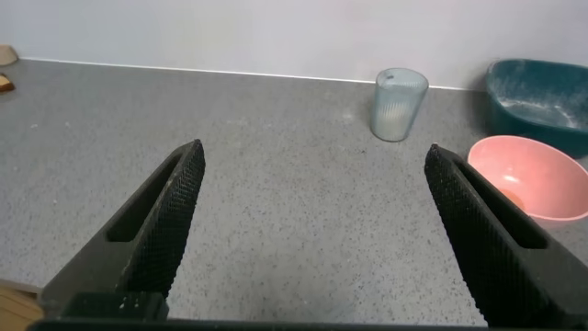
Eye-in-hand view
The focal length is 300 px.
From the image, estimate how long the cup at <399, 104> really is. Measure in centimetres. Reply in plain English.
Probably 12.8cm.
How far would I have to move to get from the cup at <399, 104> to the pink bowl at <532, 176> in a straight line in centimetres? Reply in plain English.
Around 22.0cm.
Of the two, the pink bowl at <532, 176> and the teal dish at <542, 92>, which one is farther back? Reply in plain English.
It would be the teal dish.
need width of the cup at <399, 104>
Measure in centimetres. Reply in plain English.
The cup at <399, 104>: about 7.8cm.
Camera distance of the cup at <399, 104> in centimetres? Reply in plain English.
Around 49.0cm.
